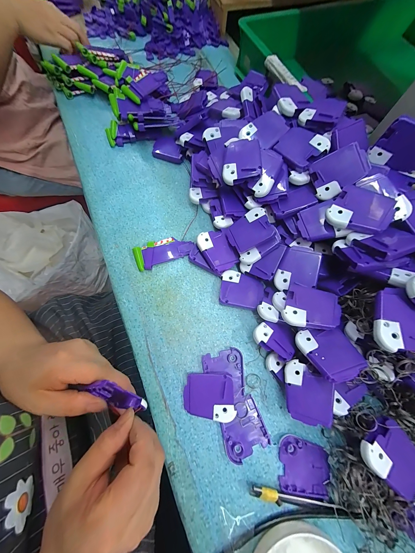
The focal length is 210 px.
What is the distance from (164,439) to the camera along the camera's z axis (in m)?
0.249

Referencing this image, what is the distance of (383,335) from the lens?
20.2 centimetres

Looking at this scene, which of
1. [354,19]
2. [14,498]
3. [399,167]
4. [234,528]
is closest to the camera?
[14,498]

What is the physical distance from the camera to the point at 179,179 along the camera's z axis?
0.372m

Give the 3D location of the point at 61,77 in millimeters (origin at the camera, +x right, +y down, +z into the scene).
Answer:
(-284, -386, 409)

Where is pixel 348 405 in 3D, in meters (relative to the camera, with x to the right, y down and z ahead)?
(0.158, 0.145, 0.237)

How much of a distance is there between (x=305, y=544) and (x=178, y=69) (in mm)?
779

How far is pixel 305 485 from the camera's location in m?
0.238

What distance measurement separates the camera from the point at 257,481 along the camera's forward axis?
0.777 feet

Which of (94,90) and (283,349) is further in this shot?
(94,90)

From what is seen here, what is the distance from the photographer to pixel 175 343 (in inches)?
11.22

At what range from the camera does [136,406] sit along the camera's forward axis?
19.6 cm

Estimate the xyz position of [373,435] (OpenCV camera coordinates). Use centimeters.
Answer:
(16.8, 16.2, 21.4)

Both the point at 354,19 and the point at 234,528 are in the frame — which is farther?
the point at 354,19

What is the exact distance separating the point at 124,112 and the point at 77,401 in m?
0.442

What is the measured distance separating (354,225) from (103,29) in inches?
28.10

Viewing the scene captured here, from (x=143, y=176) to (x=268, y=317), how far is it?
31.4 cm

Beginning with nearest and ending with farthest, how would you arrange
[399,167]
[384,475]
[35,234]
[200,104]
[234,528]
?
[384,475], [234,528], [399,167], [200,104], [35,234]

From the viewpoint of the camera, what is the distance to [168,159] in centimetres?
38.4

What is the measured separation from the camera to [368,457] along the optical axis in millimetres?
202

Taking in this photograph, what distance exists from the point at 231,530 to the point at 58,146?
84.4cm

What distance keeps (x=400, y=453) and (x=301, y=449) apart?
0.094 meters

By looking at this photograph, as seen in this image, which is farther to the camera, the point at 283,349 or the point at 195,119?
the point at 195,119
